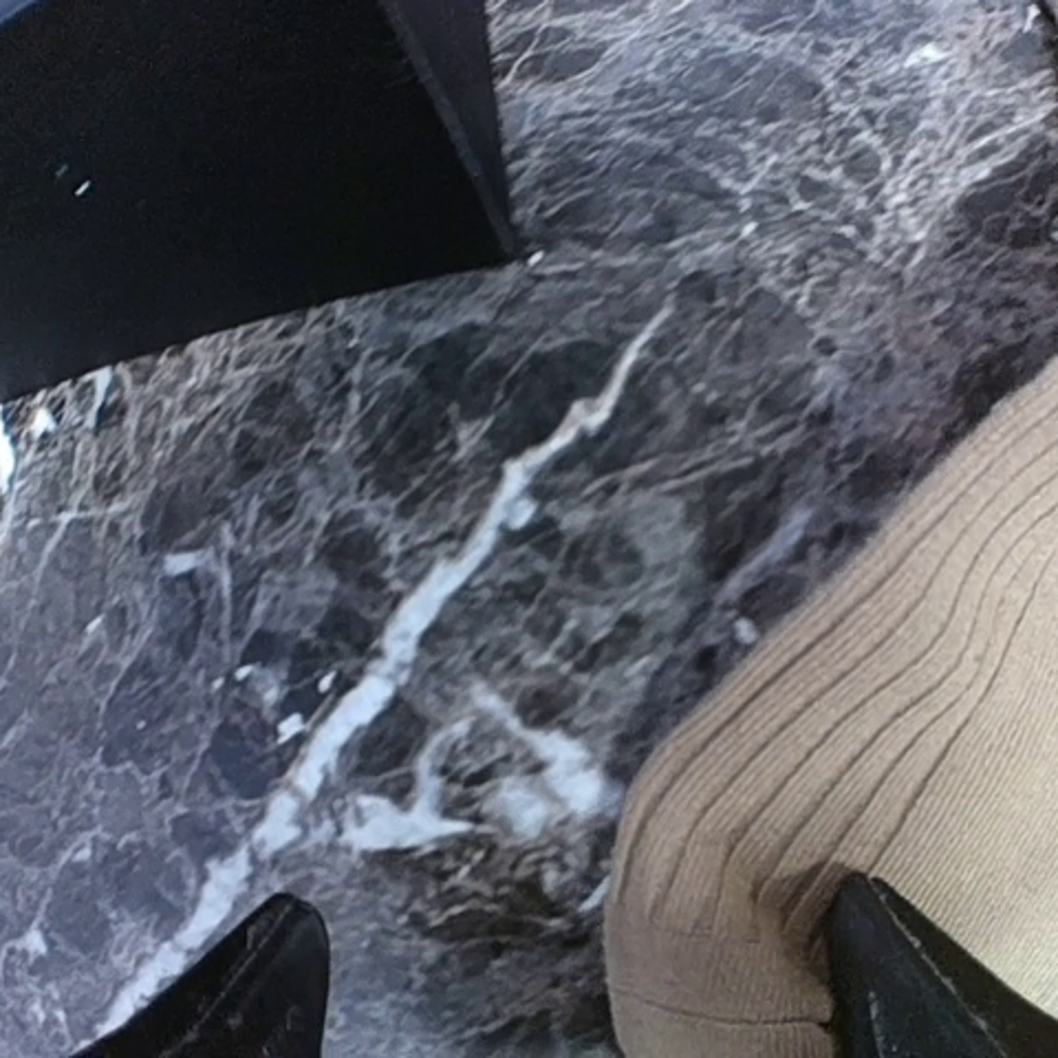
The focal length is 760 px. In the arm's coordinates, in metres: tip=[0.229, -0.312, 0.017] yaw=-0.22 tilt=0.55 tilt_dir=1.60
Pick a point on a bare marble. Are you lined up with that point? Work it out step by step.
Bare marble: at (327, 605)
Where the gripper would land: (588, 896)
Gap right in the picture ≈ -0.039 m
Gap up in the picture ≈ 0.042 m
Picture right, in the arm's axes = (cos(yaw), sin(yaw)) = (cos(-0.22), sin(-0.22)) = (0.976, -0.218)
Picture up, in the arm's axes = (-sin(yaw), cos(yaw)) = (0.218, 0.976)
Move = gap right × picture right + gap up × picture up = -0.039 × (0.976, -0.218) + 0.042 × (0.218, 0.976) = (-0.029, 0.049) m
Goal = tip + move = (0.229, -0.312) + (-0.029, 0.049) = (0.200, -0.263) m
Distance to move = √((-0.029)² + 0.049²) = 0.057 m
Lined up (within 0.02 m)? 0.057 ≥ 0.02, so no
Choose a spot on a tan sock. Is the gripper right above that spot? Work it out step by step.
Tan sock: at (968, 726)
Where the gripper would land: (588, 896)
Gap right in the picture ≈ 0.053 m
Gap up in the picture ≈ 0.024 m
Picture right, in the arm's axes = (cos(yaw), sin(yaw)) = (cos(-0.22), sin(-0.22)) = (0.976, -0.218)
Picture up, in the arm's axes = (-sin(yaw), cos(yaw)) = (0.218, 0.976)
Move = gap right × picture right + gap up × picture up = 0.053 × (0.976, -0.218) + 0.024 × (0.218, 0.976) = (0.057, 0.012) m
Goal = tip + move = (0.229, -0.312) + (0.057, 0.012) = (0.286, -0.300) m
Distance to move = √(0.057² + 0.012²) = 0.058 m
Lined up (within 0.02 m)? 0.058 ≥ 0.02, so no
